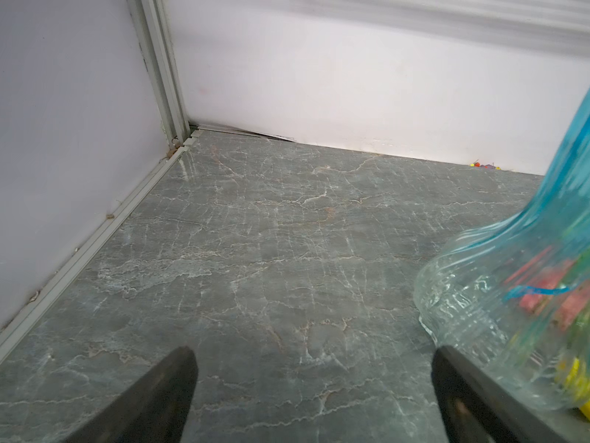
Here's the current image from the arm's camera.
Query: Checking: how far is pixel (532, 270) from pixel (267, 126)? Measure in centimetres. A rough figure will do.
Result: 41
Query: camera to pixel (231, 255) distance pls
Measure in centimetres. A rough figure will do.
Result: 25
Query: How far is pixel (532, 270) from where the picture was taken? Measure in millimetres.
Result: 125
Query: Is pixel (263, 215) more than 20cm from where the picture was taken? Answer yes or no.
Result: yes
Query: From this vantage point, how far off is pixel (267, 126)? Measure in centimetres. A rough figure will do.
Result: 45
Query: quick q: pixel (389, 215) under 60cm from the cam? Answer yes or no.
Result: yes
